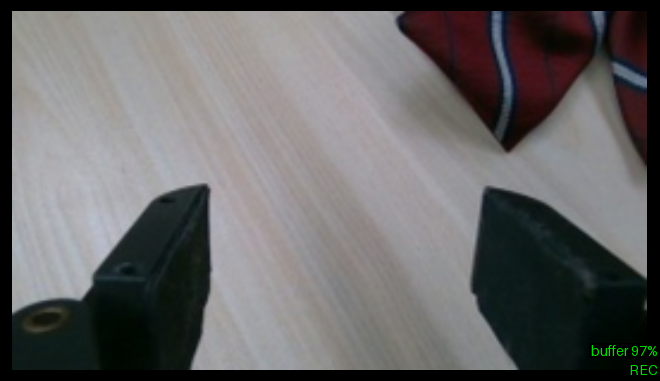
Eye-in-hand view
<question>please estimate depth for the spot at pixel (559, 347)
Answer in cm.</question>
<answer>7.7 cm</answer>
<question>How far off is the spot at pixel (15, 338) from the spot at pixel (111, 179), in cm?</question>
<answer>13.7 cm</answer>
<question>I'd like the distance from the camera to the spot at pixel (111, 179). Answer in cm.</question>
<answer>19.0 cm</answer>
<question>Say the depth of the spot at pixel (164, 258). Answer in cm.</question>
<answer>7.5 cm</answer>
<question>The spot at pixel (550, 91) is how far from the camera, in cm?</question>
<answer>17.5 cm</answer>
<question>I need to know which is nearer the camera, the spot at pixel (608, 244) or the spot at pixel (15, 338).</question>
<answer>The spot at pixel (15, 338)</answer>
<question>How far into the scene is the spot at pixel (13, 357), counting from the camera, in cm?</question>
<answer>5.9 cm</answer>
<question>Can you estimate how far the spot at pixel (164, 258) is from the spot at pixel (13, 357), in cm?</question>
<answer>2.3 cm</answer>
